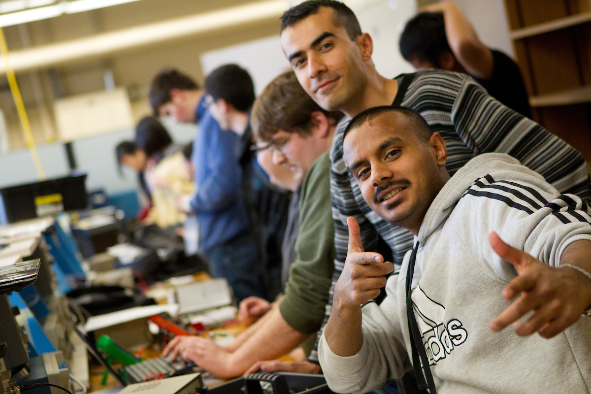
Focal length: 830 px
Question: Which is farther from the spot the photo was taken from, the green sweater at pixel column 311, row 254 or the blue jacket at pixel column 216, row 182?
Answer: blue jacket

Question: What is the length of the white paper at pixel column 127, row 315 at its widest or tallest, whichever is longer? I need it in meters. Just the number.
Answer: 0.28

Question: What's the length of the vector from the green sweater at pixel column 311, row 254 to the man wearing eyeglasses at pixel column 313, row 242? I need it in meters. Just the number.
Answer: 0.03

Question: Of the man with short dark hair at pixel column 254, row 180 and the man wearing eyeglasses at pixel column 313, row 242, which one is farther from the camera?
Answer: man with short dark hair

